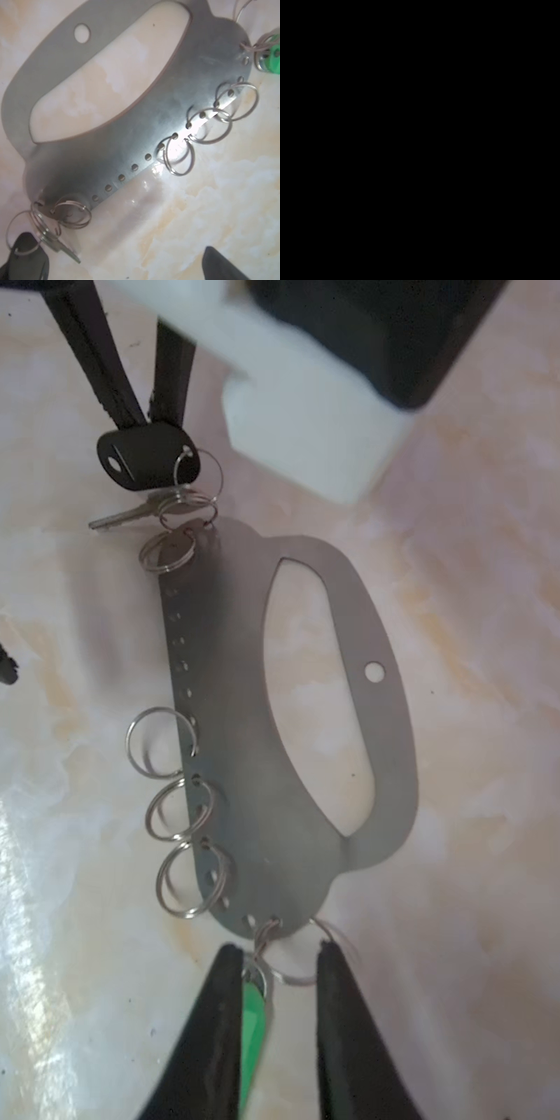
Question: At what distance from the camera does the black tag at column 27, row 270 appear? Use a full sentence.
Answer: The black tag at column 27, row 270 is at a depth of 8.8 centimeters.

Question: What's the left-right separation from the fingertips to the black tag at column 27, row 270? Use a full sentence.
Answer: The arm's lateral step to align the jaws with the black tag at column 27, row 270 is 4.4 centimeters to the left.

